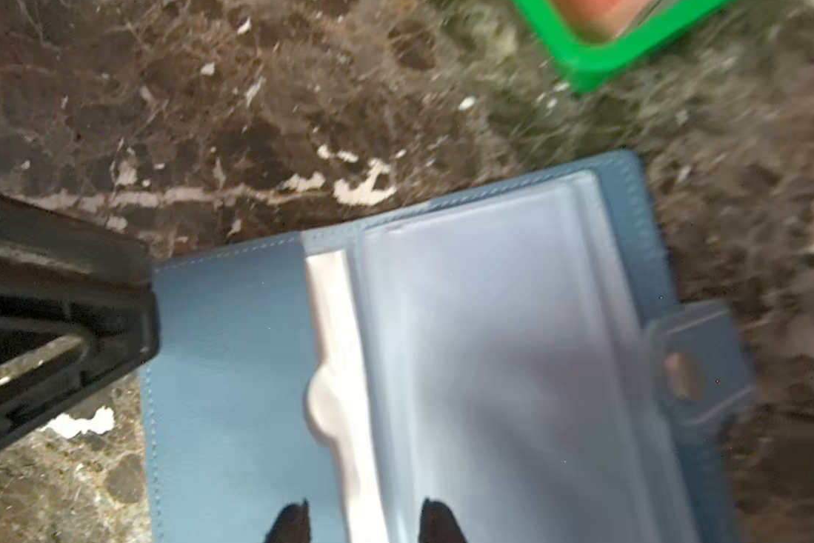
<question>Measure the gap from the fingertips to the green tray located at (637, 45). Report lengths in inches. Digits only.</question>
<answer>4.3</answer>
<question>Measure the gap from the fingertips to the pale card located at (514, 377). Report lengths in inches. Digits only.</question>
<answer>2.6</answer>
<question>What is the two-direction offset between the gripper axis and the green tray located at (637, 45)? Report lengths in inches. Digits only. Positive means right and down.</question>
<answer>[2.4, -2.9]</answer>
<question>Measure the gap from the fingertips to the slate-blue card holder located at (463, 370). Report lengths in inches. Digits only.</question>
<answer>2.4</answer>
